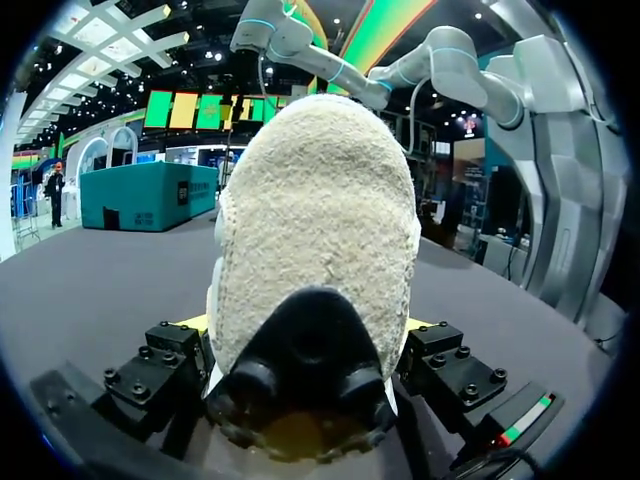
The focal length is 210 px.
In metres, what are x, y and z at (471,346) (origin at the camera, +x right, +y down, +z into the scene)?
(0.123, 0.083, 0.114)

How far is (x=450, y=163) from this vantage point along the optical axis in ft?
8.108

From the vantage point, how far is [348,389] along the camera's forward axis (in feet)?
0.141

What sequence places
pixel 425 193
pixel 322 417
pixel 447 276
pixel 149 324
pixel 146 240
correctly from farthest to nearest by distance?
pixel 425 193
pixel 146 240
pixel 447 276
pixel 149 324
pixel 322 417

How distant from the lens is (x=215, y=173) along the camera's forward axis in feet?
2.078

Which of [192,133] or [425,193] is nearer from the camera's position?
[425,193]

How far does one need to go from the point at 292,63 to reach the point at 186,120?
5.686 metres

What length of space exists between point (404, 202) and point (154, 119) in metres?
6.854

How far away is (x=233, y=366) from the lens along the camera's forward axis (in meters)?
0.048

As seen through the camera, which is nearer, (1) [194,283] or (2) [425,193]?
(1) [194,283]

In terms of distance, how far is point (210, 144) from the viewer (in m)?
4.567

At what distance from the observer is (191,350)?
6.1cm

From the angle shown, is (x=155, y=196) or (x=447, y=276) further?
(x=155, y=196)

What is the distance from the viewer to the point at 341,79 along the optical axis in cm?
54.7

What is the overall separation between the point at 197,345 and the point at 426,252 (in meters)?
0.410

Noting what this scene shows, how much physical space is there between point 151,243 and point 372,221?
358mm

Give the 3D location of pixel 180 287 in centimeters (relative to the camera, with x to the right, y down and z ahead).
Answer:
(-12.8, 4.6, 17.1)

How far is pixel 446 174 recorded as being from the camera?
252.4 cm

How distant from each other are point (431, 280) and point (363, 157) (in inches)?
9.66

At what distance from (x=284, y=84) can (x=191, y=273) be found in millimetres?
6239

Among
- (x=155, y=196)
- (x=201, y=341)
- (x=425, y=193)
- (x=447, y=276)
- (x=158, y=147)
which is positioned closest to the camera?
(x=201, y=341)

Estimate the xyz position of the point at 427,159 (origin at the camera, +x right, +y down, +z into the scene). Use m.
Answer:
(1.523, -1.071, 2.396)

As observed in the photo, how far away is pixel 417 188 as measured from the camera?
2.527 meters
